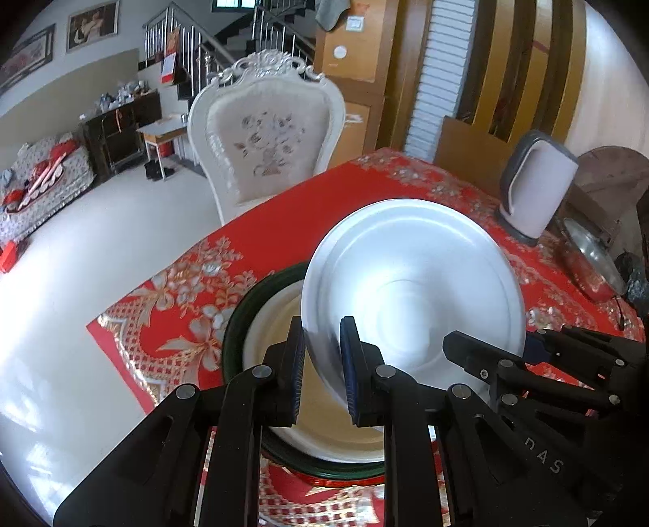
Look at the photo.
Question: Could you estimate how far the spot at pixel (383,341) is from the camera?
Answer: The camera is 5.8 in from the spot at pixel (383,341).

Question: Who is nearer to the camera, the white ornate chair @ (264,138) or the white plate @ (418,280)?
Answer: The white plate sits closer.

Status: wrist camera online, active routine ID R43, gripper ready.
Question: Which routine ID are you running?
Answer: I am running routine R43.

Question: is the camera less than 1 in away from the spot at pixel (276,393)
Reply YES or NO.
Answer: NO.

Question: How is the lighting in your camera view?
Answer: Bright, with glare on the floor.

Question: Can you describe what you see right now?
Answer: My black gripper is over a stack of round dishes on a red patterned tablecloth, with an ornate white chair, a kettle and a staircase beyond.

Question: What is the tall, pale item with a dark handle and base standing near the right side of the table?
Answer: It looks like an electric kettle.

